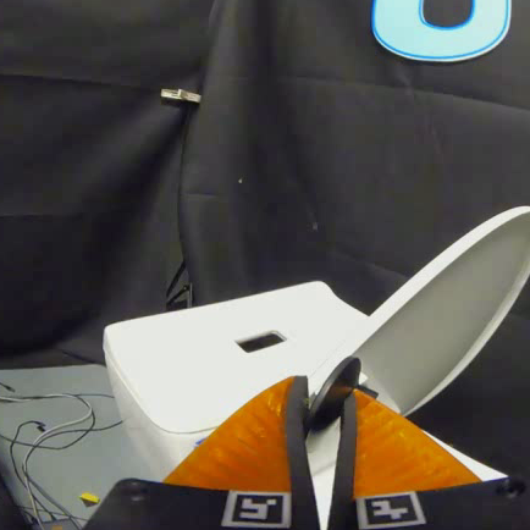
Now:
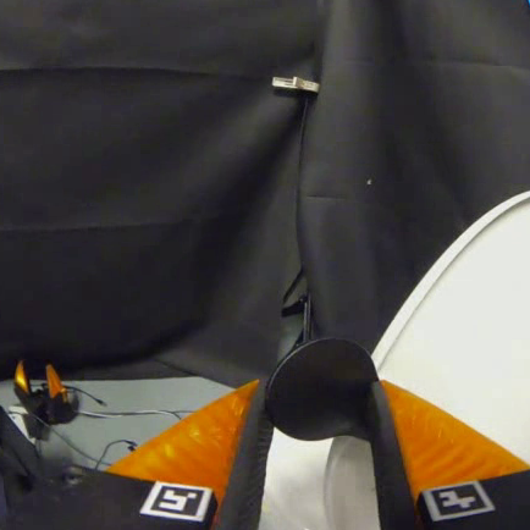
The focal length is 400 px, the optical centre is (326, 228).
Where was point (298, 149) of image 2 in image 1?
[180, 152]
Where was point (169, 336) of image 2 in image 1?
[67, 325]
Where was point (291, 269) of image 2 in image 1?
[174, 260]
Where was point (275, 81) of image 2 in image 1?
[164, 92]
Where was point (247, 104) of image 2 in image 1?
[139, 111]
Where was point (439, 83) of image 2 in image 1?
[297, 97]
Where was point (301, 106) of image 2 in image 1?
[184, 115]
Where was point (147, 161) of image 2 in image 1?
[51, 159]
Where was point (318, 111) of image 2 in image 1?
[198, 119]
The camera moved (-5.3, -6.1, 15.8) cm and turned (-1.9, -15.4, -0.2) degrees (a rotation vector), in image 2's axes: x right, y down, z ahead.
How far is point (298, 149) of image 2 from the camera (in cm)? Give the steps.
Match in image 1: (180, 152)
Lens distortion: too large to triangulate
Estimated depth ≈ 100.5 cm
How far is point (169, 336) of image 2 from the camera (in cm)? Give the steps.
Match in image 1: (67, 325)
Lens distortion: too large to triangulate
Estimated depth ≈ 102.9 cm
